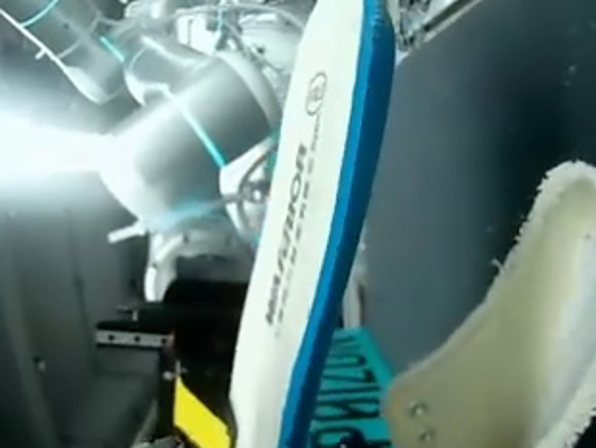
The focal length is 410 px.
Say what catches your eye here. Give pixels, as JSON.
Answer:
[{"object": "insole", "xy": [306, 212]}]

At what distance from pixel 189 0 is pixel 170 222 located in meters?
1.531

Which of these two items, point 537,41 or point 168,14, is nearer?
point 537,41

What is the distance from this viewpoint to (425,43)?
360mm

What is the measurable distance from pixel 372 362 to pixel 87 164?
2733 mm

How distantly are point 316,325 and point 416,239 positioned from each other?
385 mm

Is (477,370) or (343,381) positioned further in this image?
(343,381)

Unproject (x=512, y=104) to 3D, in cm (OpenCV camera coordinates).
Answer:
(13.6, -8.1, 22.7)

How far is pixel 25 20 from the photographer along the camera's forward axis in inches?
17.05

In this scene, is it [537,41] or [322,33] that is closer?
[322,33]

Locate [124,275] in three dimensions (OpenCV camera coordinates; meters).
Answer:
(-2.228, 0.617, 4.864)

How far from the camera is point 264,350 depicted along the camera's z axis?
4.43 inches

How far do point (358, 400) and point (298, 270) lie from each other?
441 millimetres

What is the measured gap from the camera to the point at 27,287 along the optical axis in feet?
9.497

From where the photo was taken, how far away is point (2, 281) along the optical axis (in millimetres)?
2556

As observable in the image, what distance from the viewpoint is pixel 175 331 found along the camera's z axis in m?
0.208

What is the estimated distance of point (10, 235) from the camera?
269.7cm

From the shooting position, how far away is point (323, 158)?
8.7cm
